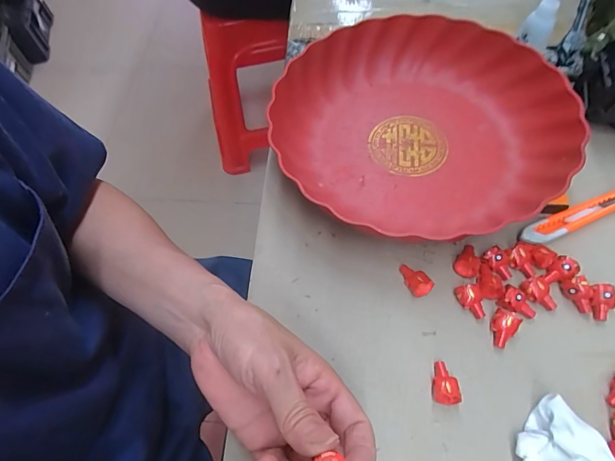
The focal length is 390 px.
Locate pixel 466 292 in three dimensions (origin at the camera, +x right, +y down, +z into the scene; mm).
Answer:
(115, 45, 290)

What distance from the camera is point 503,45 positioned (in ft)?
1.192

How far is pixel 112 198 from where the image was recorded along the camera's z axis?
33.6 centimetres

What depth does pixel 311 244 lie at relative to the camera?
32.4cm

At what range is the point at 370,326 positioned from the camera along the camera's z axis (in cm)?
29.4

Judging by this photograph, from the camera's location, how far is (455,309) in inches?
11.71

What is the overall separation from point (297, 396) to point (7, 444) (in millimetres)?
153

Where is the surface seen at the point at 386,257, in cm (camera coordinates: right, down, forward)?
(6.3, 2.2, 32.0)

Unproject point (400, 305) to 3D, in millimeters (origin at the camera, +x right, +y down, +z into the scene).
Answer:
(70, 56, 302)

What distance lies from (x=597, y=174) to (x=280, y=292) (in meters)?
0.289

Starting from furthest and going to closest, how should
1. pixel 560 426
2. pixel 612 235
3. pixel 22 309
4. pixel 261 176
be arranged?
pixel 261 176 > pixel 612 235 > pixel 560 426 > pixel 22 309

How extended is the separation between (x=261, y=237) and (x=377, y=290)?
103mm

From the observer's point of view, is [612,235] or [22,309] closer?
[22,309]

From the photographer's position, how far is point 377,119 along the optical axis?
0.387 metres

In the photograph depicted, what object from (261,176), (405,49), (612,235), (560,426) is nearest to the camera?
(560,426)

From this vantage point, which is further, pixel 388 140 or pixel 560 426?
pixel 388 140

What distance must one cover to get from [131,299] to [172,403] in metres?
0.160

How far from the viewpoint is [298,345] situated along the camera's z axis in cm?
23.9

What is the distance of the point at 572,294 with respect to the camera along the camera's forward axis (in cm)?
29.3

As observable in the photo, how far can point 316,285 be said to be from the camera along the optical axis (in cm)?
30.8

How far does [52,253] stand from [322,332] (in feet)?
0.615

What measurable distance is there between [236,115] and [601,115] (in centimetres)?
91.0

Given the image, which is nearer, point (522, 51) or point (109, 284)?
point (109, 284)
